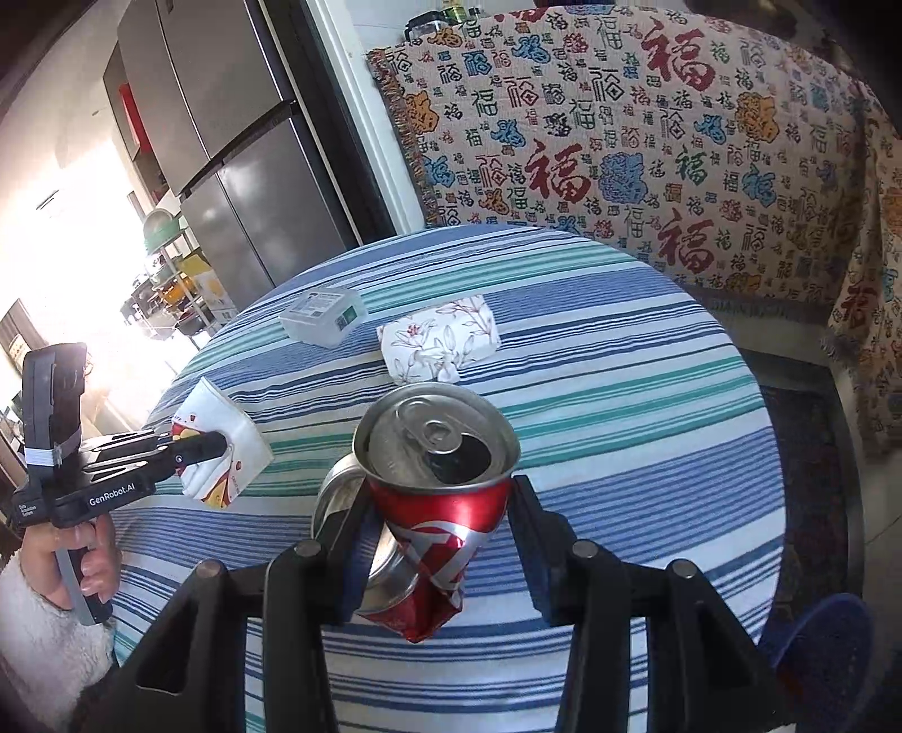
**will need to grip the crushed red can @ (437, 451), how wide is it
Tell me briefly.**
The true width of the crushed red can @ (437, 451) is 5.1cm.

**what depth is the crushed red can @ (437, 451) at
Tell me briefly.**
Relative to the camera, the crushed red can @ (437, 451) sits at a depth of 10.5cm.

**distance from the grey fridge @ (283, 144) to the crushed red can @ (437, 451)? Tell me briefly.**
Between the grey fridge @ (283, 144) and the crushed red can @ (437, 451), the distance is 83.7cm.

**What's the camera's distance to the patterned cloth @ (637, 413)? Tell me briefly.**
The z-distance from the camera to the patterned cloth @ (637, 413) is 18.0cm.

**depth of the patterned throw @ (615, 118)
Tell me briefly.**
The distance from the camera to the patterned throw @ (615, 118) is 36.8cm.

